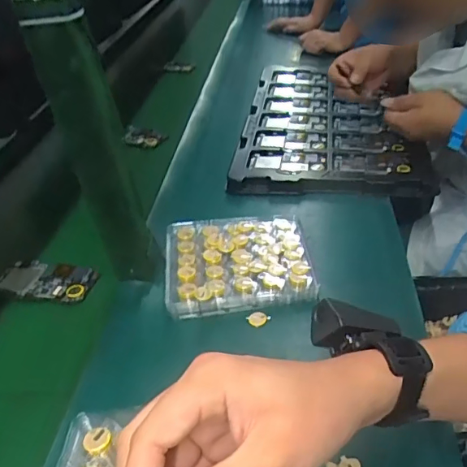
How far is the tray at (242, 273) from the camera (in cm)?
57.9
